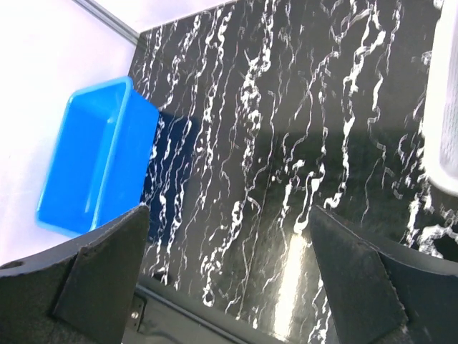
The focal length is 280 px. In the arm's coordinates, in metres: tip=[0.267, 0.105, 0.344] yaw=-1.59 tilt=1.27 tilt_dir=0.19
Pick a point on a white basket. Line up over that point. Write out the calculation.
White basket: at (445, 122)
Spot straight below the gripper: (357, 249)
Offset right in the picture: about 0.130 m
Offset up in the picture: about 0.126 m
Picture right, in the arm's axes = (cos(yaw), sin(yaw)) = (cos(-1.59), sin(-1.59)) = (-0.019, -1.000)
Picture up, in the arm's axes = (-sin(yaw), cos(yaw)) = (1.000, -0.019)
Move = offset right * picture right + offset up * picture up = 0.130 * (-0.019, -1.000) + 0.126 * (1.000, -0.019) = (0.124, -0.132) m
Target = tip + move = (0.267, 0.105) + (0.124, -0.132) = (0.391, -0.027) m
Length of the move = sqrt(0.124^2 + (-0.132)^2) = 0.181 m
Lined up before moving (within 0.02 m)? 0.181 >= 0.02, so no
